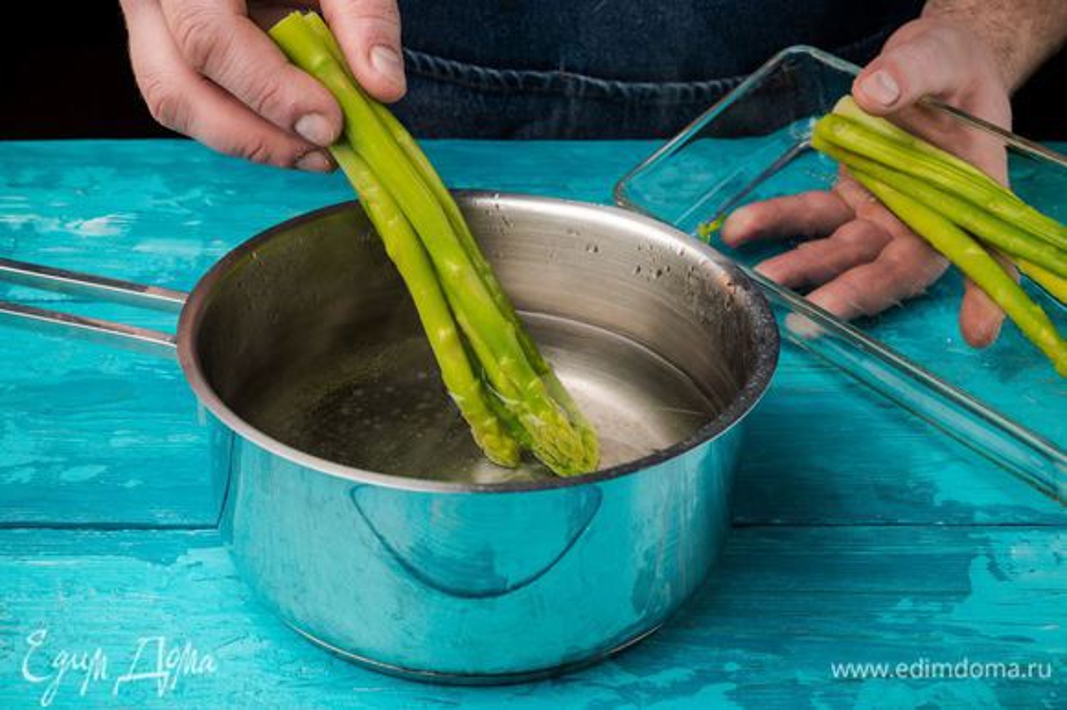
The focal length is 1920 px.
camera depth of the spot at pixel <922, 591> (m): 0.561
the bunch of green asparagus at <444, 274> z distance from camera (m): 0.587
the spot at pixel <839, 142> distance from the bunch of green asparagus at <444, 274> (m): 0.205
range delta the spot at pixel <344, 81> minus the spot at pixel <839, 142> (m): -0.139
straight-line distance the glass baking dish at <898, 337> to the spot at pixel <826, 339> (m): 0.035
